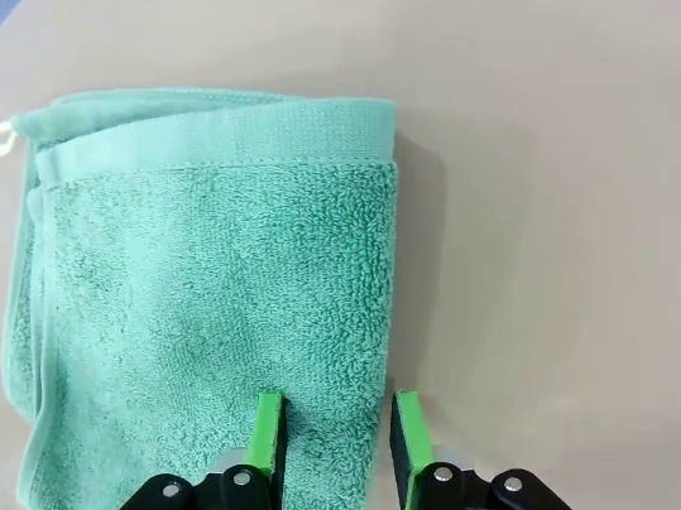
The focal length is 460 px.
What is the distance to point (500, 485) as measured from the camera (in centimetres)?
8.8

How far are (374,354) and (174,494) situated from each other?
6.6cm

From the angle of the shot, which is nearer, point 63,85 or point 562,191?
point 562,191

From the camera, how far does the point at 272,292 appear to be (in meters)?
0.131

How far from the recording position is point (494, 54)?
5.38 inches

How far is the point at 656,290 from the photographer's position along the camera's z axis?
13.2 centimetres

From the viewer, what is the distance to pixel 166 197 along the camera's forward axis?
0.137 meters

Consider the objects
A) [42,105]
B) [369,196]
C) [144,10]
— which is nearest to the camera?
[369,196]

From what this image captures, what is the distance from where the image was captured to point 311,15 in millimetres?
151

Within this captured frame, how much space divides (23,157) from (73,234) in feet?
0.306

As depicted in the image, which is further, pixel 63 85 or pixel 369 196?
pixel 63 85

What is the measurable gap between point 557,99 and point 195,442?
0.558 feet

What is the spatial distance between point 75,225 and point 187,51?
8.2 cm

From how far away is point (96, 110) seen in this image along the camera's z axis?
0.160 metres

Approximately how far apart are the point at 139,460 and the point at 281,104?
136 millimetres

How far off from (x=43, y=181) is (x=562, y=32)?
0.203 m

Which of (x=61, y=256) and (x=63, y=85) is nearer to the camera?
(x=61, y=256)

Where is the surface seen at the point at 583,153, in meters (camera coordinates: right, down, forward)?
(0.079, -0.034, 0.134)

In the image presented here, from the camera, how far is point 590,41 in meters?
0.127

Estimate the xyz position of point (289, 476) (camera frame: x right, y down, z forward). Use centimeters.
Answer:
(-1.7, 7.3, 13.8)

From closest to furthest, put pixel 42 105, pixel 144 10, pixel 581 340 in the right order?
pixel 581 340 → pixel 144 10 → pixel 42 105

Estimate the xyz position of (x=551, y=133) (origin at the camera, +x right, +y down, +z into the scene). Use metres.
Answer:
(0.069, -0.040, 0.136)

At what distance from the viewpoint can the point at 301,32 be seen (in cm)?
15.2
